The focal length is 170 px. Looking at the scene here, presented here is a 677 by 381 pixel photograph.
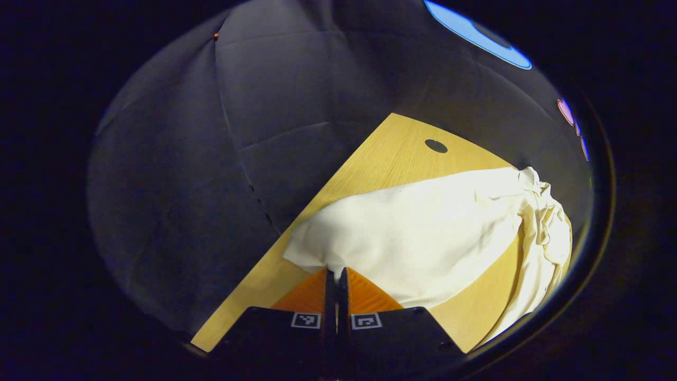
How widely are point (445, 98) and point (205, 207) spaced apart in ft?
2.408

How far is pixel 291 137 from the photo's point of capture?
1.501 ft

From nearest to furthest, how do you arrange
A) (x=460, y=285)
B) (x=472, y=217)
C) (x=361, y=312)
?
(x=361, y=312) → (x=460, y=285) → (x=472, y=217)

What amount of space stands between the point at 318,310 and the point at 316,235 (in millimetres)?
100

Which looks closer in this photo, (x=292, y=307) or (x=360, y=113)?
(x=292, y=307)

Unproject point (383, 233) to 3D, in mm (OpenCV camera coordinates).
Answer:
(50, 49, 180)

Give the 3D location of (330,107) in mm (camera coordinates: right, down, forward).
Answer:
(-24, -305, 458)

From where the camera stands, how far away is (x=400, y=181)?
259 millimetres

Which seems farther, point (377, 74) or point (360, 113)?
point (360, 113)

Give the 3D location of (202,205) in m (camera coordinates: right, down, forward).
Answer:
(-0.378, 0.036, 0.358)

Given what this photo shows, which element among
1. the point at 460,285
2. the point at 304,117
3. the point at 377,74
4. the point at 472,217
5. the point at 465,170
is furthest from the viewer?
the point at 304,117

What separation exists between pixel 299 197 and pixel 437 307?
559 millimetres

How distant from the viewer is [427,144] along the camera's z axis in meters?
0.344

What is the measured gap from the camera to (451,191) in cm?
23.2

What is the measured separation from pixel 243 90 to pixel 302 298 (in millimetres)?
459

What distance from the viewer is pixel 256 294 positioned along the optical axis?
133mm

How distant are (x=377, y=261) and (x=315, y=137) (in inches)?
18.18

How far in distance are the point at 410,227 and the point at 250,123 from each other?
0.433 metres

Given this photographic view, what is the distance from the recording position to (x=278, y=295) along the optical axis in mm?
135

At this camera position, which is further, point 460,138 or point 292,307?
point 460,138

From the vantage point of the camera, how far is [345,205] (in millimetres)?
195

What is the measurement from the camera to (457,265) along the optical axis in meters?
0.147

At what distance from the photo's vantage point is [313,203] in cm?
22.7
